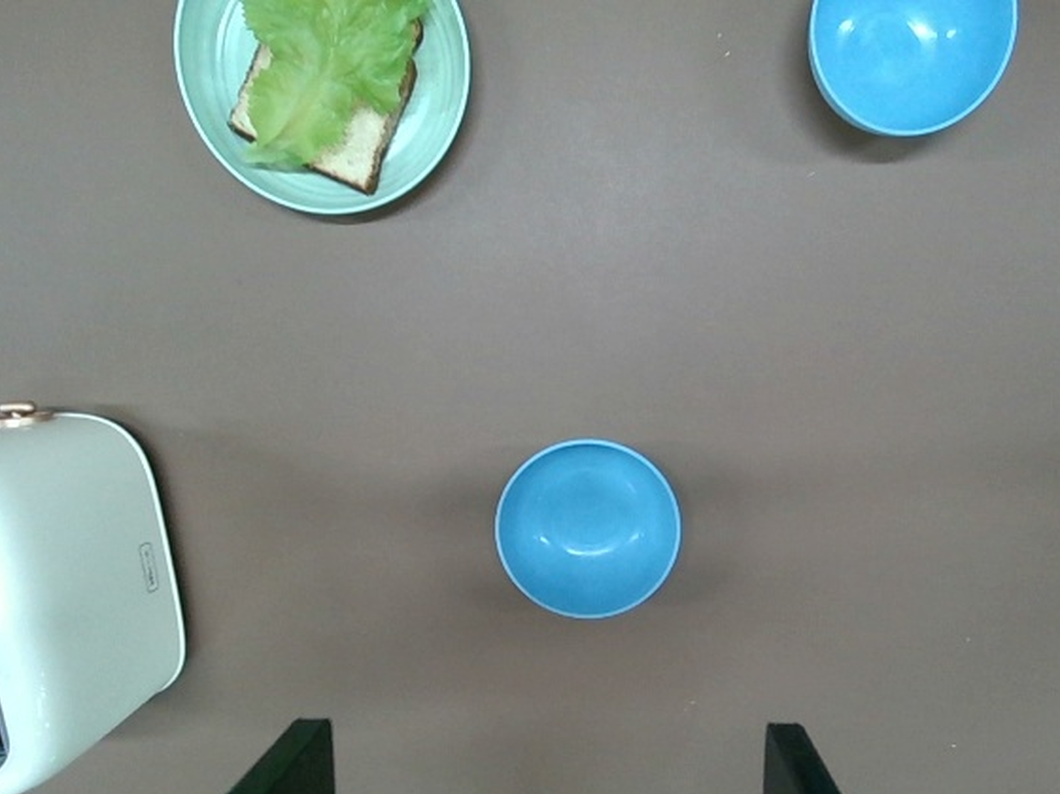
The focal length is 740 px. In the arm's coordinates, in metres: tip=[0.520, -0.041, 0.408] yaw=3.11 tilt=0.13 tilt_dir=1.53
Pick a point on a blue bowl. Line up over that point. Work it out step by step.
Blue bowl: at (586, 511)
Going straight down, the gripper lands at: (585, 424)
Offset right in the picture ≈ -0.002 m
Offset up in the picture ≈ -0.068 m
Picture right, in the arm's axes = (cos(yaw), sin(yaw)) = (cos(3.11), sin(3.11)) = (-1.000, 0.032)
Picture up, in the arm's axes = (-sin(yaw), cos(yaw)) = (-0.032, -1.000)
Move = offset right * picture right + offset up * picture up = -0.002 * (-1.000, 0.032) + (-0.068) * (-0.032, -1.000) = (0.004, 0.068) m
Goal = tip + move = (0.520, -0.041) + (0.004, 0.068) = (0.524, 0.027) m
Length of the move = sqrt(0.004^2 + 0.068^2) = 0.068 m
Already lined up (within 0.02 m)? 0.068 >= 0.02, so no
